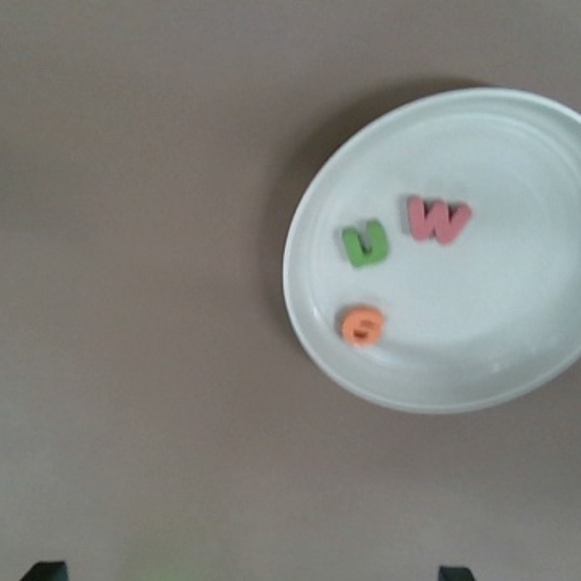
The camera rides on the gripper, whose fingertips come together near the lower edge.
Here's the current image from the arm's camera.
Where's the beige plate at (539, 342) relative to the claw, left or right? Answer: Confirmed: right.
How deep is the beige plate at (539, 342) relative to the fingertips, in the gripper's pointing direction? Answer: It's 9.3 in.
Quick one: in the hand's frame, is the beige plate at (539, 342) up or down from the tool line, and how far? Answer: It's 1.5 in up in the gripper's frame.
